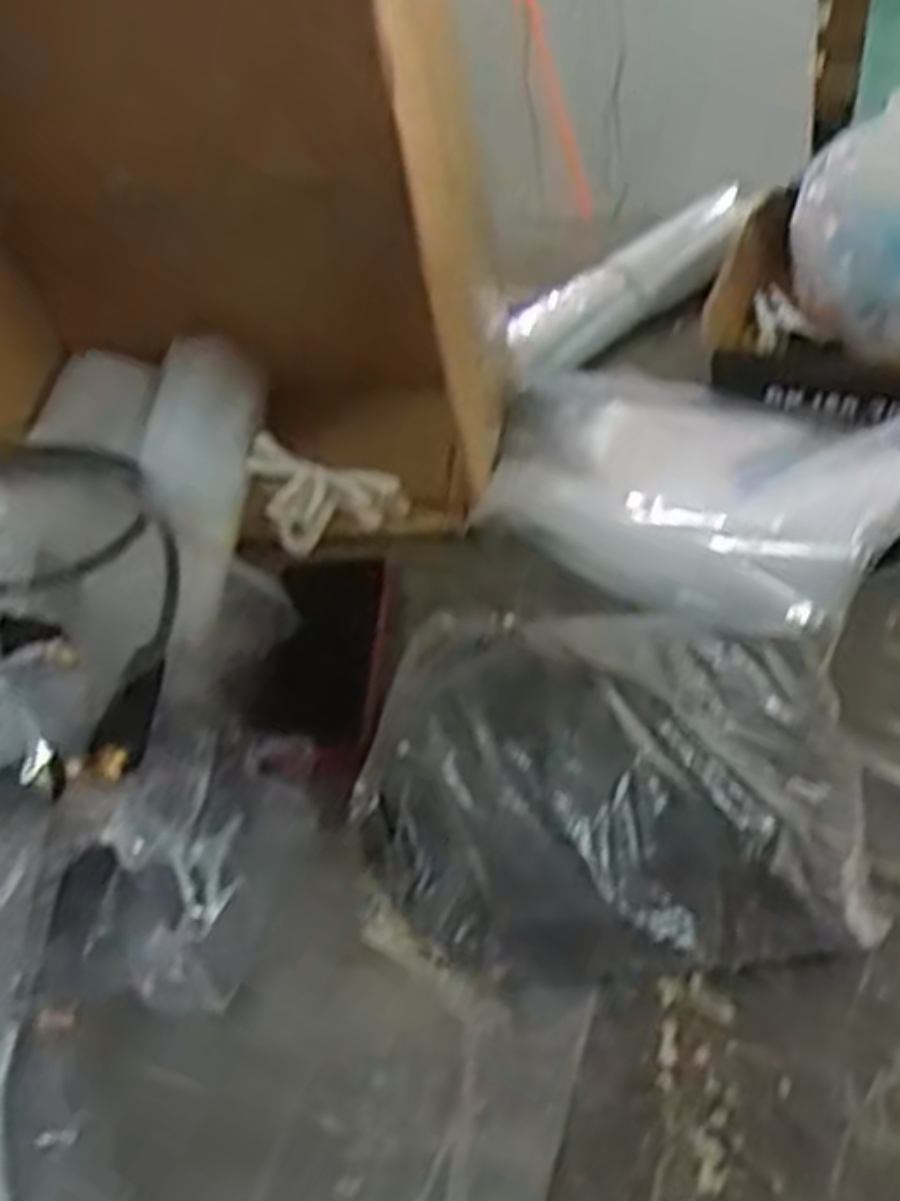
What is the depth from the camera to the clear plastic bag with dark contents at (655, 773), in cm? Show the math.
Edges: (354, 796), (862, 796)
Actual size parallel to the image plane ~ 27.0 cm
Size in pixels = 862 - 354 = 508 px
Focal length ~ 1250 px
Distance from the camera = focal length * actual size / size in pixels = 1250 * 27.0 / 508 = 66.4 cm
